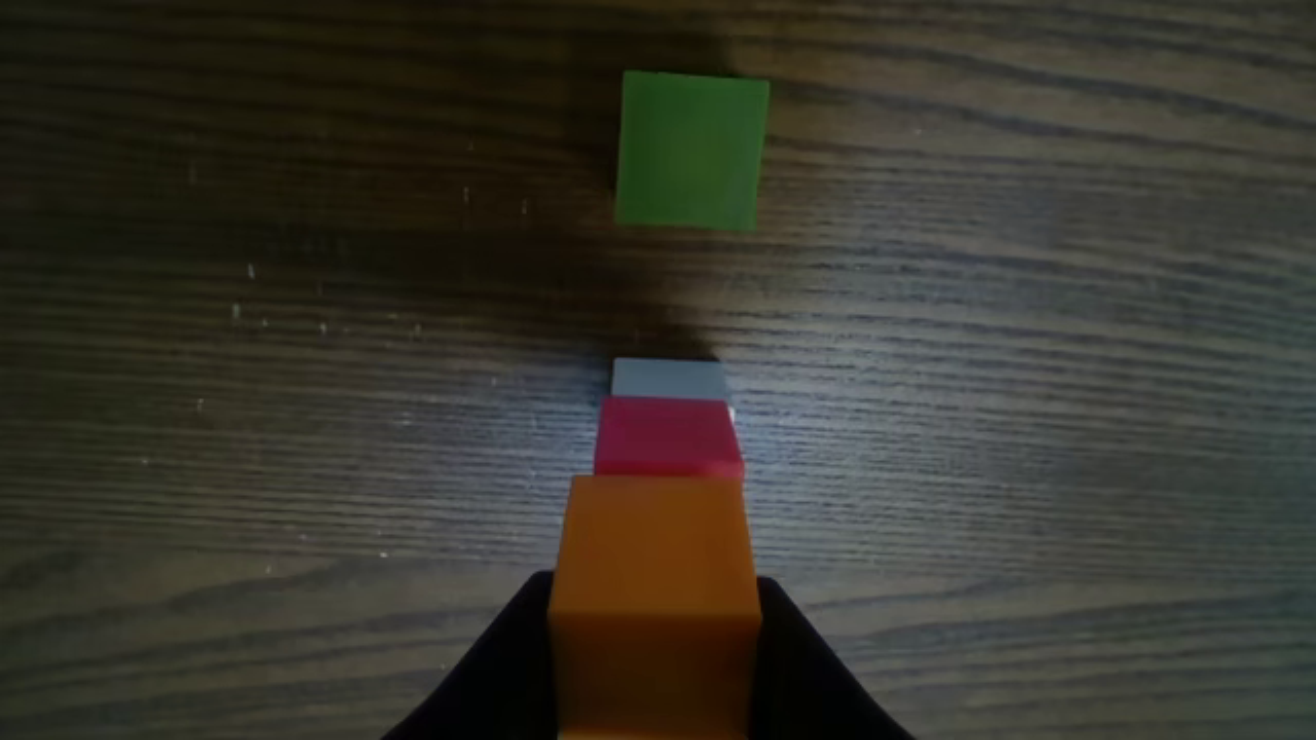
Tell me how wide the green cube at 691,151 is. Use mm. 26mm.
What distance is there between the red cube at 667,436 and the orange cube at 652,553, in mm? 39mm.
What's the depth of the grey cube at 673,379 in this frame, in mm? 153mm.
